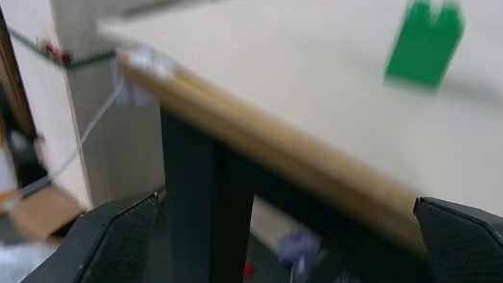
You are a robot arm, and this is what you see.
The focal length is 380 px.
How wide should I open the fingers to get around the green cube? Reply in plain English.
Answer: The green cube is roughly 3.3 centimeters across.
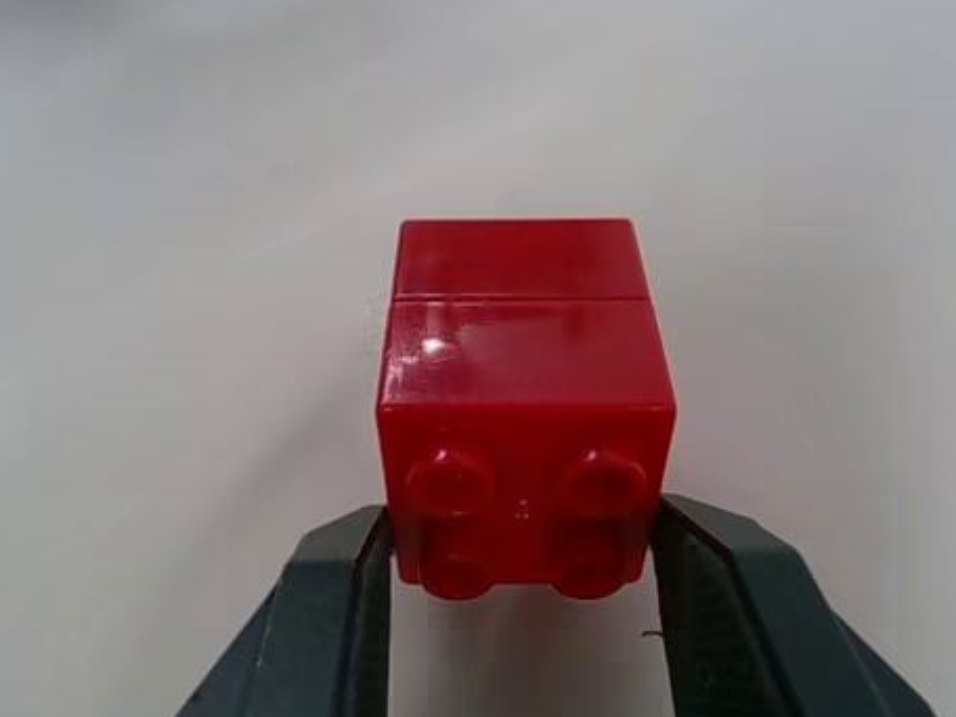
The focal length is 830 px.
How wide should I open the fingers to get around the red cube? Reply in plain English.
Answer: The red cube is roughly 3.2 centimeters across.
